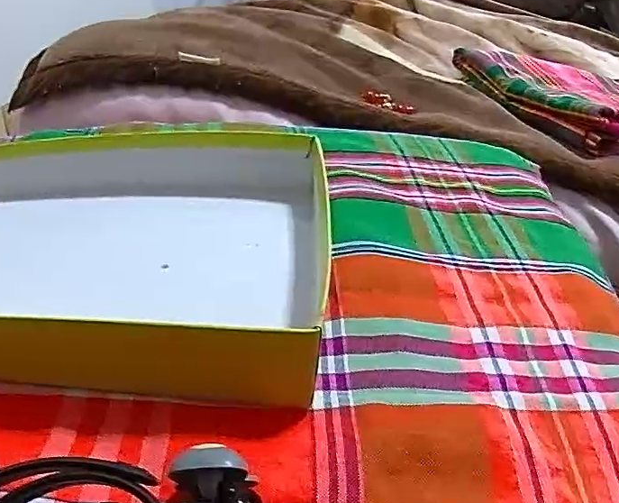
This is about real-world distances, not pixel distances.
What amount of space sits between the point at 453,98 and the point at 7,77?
1049 millimetres

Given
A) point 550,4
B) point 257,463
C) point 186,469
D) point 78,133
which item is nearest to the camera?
point 186,469

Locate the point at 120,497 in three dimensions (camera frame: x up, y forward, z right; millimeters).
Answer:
(-69, 139, -52)

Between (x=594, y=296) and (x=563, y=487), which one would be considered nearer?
(x=563, y=487)

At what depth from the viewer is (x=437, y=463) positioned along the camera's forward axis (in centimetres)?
15.8

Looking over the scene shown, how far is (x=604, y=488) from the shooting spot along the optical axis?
15.4cm

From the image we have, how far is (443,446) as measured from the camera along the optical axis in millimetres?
164

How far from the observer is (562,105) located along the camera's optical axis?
561 millimetres

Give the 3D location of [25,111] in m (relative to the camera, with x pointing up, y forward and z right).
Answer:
(0.164, 0.527, -0.288)

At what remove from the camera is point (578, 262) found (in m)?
0.267

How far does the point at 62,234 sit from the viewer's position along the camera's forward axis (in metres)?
0.254

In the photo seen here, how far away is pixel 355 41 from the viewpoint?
681 mm

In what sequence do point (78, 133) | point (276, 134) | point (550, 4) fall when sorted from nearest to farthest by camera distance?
point (276, 134), point (78, 133), point (550, 4)

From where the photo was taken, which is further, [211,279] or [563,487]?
[211,279]

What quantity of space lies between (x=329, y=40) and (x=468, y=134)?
25.4 cm

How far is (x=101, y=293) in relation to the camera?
21.5 cm

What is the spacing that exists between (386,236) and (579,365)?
0.354ft

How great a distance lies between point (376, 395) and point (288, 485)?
0.152 feet

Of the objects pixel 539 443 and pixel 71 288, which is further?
pixel 71 288

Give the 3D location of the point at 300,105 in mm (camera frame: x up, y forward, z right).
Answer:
(128, 482, -3)

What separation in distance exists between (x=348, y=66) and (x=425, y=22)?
0.353 metres

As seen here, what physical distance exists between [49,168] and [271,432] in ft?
0.681

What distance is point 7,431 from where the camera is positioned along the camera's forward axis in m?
0.153
